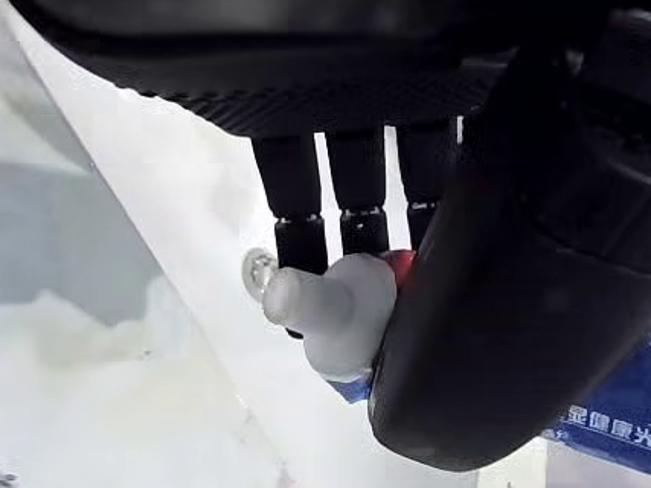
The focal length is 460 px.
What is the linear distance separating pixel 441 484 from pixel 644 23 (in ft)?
1.476

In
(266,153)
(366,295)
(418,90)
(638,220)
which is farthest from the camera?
(266,153)

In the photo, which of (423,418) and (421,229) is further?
(421,229)

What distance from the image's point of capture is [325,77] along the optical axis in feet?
0.207

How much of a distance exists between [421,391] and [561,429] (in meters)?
0.058

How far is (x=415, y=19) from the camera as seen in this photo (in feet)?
0.164

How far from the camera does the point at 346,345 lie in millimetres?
107

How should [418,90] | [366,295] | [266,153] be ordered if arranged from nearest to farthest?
[418,90]
[366,295]
[266,153]

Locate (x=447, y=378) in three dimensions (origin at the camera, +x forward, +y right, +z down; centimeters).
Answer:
(6.8, 1.9, 2.1)

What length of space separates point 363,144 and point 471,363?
3.45 inches

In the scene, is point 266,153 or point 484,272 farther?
point 266,153

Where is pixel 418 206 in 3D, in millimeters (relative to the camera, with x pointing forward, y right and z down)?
(127, 26, -11)

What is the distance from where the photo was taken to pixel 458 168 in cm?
5.9

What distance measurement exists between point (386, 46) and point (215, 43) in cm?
2.0

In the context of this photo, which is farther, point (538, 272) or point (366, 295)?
point (366, 295)

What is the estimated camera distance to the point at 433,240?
0.205ft

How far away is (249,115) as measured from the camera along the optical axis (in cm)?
8.5

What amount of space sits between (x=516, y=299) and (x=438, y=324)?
0.013 m

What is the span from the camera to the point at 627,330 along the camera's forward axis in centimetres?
5.2

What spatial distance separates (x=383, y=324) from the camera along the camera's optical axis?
0.347ft

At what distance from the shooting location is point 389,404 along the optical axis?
81 mm

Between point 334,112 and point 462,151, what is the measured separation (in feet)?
0.086

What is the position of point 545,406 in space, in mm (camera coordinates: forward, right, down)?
(64, 33, 25)
